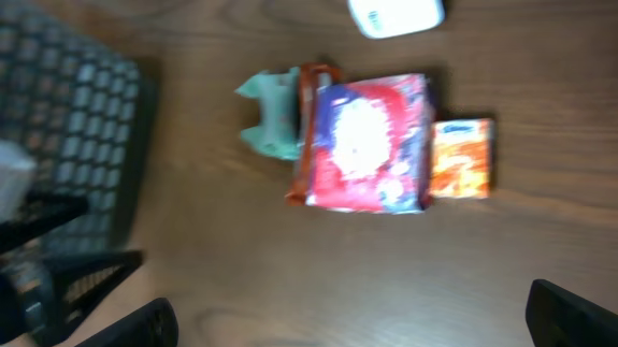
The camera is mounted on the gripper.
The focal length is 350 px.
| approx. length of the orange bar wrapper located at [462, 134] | 7.3 centimeters |
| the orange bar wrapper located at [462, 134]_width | 5.0 centimeters |
